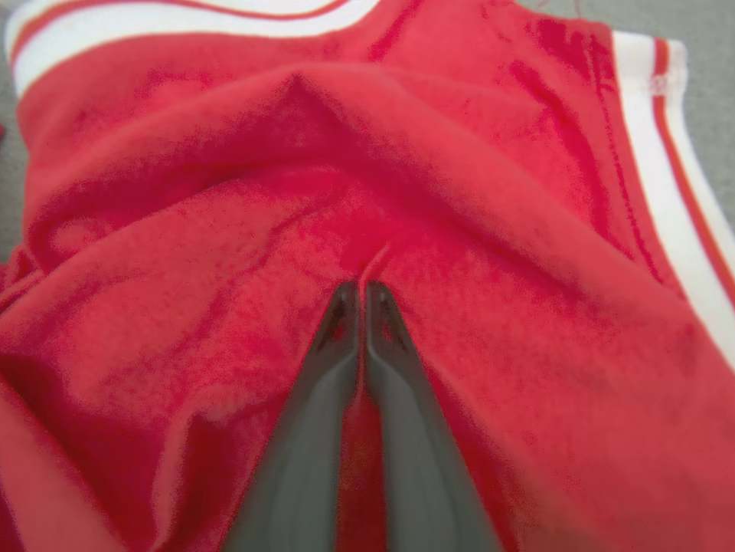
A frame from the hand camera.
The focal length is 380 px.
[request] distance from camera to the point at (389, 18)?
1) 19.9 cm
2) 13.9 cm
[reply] 2)
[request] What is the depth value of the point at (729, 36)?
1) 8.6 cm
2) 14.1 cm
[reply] 2)
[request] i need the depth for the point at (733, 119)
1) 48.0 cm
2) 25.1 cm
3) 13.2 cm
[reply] 3)
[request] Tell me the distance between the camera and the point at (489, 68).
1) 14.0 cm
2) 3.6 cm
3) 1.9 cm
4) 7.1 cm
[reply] 1)
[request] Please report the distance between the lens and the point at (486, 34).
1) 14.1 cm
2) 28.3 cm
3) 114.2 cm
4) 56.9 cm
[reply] 1)
